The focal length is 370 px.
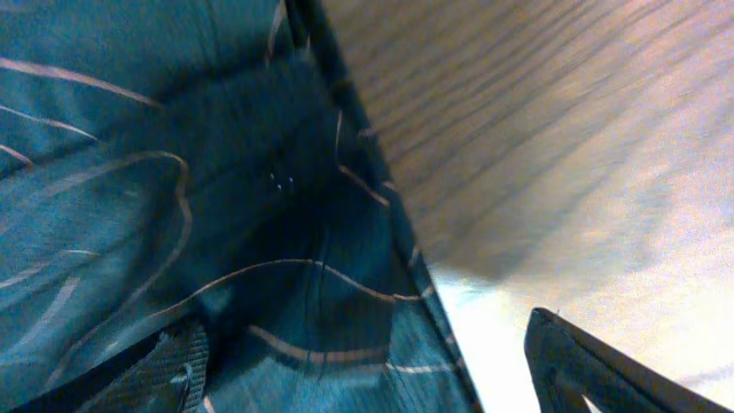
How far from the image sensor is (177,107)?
9.3 cm

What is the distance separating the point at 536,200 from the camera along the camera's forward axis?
0.107m

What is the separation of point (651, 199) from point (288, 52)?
0.364ft

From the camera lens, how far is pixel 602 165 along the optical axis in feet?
0.347

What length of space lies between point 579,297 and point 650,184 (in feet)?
0.129

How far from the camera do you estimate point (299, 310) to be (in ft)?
0.333

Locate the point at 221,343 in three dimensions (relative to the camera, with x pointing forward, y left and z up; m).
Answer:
(0.102, 0.039, -0.038)

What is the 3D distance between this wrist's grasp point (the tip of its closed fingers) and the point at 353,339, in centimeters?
1.1

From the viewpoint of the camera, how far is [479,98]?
100 mm

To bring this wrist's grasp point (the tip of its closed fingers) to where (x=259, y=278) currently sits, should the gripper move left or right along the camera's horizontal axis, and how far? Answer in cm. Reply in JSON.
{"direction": "left", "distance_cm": 2.8}

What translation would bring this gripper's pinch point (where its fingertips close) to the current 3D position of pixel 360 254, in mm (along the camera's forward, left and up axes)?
(7, 1, 21)

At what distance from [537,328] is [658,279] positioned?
55 mm

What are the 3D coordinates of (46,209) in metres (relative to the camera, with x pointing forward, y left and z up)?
(0.094, 0.081, -0.001)

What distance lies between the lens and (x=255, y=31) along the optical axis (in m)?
0.091

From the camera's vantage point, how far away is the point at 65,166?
3.69 inches

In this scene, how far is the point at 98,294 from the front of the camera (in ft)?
0.321

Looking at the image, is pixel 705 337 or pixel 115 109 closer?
pixel 115 109

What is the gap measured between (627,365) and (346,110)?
0.081 metres

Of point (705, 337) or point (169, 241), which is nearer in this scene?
point (169, 241)

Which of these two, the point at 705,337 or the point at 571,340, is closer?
the point at 571,340

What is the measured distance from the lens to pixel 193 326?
0.090m

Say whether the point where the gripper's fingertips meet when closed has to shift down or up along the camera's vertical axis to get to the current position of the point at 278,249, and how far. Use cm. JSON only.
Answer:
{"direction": "up", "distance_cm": 2.3}

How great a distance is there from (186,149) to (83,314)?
53mm

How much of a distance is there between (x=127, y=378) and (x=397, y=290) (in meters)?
0.066

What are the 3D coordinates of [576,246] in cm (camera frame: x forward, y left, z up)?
(11.0, -6.3, -1.2)
